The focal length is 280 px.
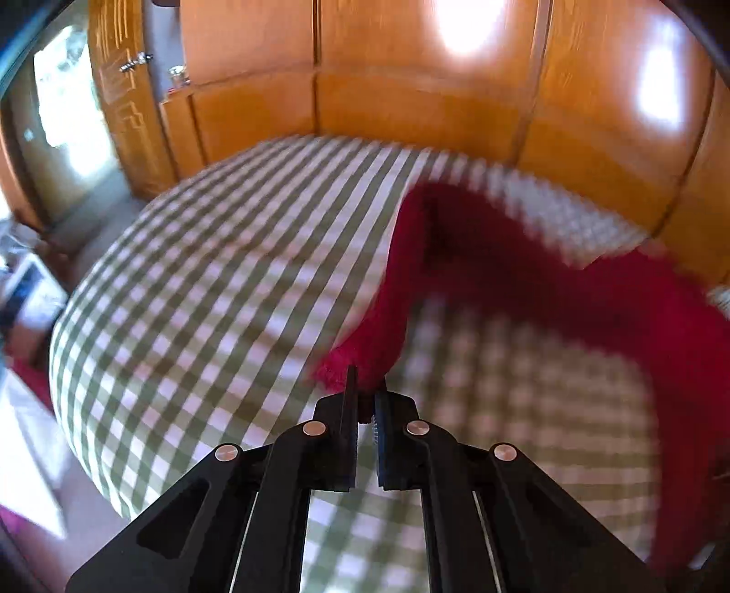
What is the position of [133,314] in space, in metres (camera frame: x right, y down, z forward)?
(-0.225, 0.007, 0.207)

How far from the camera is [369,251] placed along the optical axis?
263 mm

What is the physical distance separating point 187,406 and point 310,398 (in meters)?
0.094

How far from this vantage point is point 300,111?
19.73 inches

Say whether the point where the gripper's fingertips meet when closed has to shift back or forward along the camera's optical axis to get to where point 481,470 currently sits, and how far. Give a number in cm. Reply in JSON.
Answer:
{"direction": "back", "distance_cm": 6.6}

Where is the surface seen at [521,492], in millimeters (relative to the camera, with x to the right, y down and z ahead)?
(37, 44, 48)

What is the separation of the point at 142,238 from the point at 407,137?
0.506m

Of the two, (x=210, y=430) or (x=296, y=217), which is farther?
(x=296, y=217)

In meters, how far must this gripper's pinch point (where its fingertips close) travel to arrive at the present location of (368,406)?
0.031

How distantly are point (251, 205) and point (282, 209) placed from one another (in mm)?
43

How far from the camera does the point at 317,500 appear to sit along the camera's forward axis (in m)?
0.139

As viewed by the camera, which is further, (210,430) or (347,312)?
(347,312)

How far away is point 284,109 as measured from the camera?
1.658 feet

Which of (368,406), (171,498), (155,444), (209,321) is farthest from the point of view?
(209,321)

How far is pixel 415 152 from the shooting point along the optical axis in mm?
412

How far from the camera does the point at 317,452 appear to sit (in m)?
0.071

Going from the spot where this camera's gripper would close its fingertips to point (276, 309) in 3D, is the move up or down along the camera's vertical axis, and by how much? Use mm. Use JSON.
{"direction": "up", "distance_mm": 33}

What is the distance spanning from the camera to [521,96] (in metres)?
0.343

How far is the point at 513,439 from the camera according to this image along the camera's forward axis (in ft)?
0.536

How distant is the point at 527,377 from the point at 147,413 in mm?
299

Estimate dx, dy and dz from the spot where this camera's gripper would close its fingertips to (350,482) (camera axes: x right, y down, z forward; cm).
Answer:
(-0.4, 1.4, -6.4)

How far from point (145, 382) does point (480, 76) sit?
63.9cm

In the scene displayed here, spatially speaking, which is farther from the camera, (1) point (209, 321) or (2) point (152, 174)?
(2) point (152, 174)

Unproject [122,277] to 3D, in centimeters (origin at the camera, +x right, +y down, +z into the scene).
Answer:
(-27.8, -3.4, 23.5)

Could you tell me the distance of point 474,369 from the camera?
7.73 inches

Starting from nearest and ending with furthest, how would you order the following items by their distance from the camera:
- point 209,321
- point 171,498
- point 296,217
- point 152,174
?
point 171,498
point 209,321
point 296,217
point 152,174

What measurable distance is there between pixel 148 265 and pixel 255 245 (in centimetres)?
13.2
